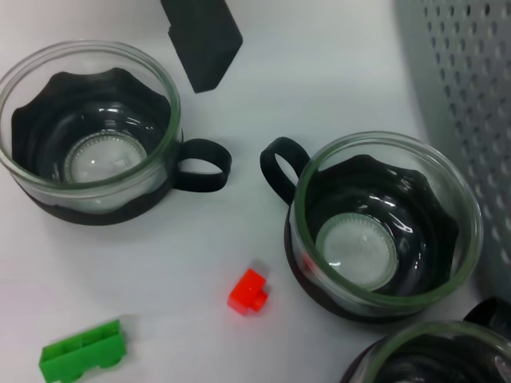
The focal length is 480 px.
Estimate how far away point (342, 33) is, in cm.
29.2
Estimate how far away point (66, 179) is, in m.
0.232
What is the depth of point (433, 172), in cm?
21.0
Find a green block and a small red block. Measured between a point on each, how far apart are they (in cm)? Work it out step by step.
Green block: at (84, 351), depth ≈ 19.1 cm
Small red block: at (248, 290), depth ≈ 20.7 cm
Offset across the image ≈ 6.7 cm
Depth offset = 20.7 - 19.1 = 1.6 cm
Straight-line distance = √(offset across the image² + depth offset²) = √(6.7² + 1.6²) = 6.9 cm
